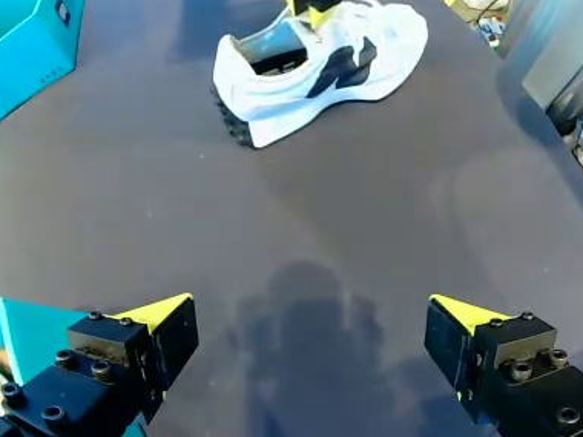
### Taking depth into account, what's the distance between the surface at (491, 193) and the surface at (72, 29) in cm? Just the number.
73.0

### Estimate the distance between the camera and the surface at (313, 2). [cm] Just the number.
24.4

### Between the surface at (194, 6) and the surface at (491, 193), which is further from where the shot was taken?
surface at (194, 6)

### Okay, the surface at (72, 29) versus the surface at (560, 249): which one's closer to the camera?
surface at (560, 249)

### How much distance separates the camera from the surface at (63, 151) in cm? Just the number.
37.4

